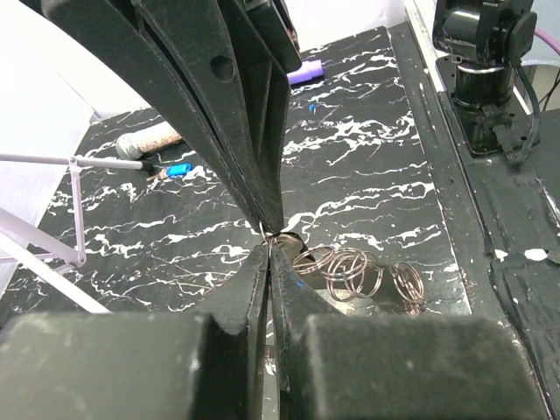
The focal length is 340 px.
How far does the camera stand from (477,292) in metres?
0.33

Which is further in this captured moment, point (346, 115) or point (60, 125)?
point (60, 125)

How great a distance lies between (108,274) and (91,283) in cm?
3.2

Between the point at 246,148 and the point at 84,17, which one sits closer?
the point at 84,17

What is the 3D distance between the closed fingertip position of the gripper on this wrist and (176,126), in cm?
6.6

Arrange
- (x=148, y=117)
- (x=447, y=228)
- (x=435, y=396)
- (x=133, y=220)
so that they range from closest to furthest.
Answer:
1. (x=435, y=396)
2. (x=447, y=228)
3. (x=133, y=220)
4. (x=148, y=117)

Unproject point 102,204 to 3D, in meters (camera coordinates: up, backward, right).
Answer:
(0.016, -0.625, -0.313)

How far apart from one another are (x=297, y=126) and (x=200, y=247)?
0.24 metres

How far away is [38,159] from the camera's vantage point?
0.45 metres

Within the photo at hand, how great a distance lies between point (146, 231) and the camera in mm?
539

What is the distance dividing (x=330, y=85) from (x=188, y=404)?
60.0 centimetres

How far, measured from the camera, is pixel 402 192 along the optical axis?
412 millimetres

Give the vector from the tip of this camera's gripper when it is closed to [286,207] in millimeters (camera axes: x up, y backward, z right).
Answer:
(25, -314, 19)

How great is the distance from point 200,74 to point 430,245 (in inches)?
12.64

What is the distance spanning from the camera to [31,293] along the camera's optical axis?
1.834ft

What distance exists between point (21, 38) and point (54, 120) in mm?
168

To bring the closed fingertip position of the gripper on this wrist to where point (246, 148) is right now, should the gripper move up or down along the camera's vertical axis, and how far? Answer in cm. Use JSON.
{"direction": "up", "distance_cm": 4.5}

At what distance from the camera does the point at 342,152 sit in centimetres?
48.3

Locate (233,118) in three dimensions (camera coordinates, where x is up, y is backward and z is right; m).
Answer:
(0.037, -0.134, -0.016)

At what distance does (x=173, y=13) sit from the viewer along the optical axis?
105 millimetres

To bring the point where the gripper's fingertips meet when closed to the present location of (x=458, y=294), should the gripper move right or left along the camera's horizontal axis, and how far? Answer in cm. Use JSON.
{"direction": "right", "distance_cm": 18.0}

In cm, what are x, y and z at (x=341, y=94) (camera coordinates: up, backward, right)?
(19.1, -55.3, 11.0)

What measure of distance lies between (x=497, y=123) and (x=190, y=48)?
0.42m

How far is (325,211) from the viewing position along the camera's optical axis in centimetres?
43.7

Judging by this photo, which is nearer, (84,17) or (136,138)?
(84,17)

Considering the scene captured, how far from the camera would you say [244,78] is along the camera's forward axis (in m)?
0.15

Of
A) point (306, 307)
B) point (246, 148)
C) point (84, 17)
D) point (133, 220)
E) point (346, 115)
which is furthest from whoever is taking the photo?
point (133, 220)
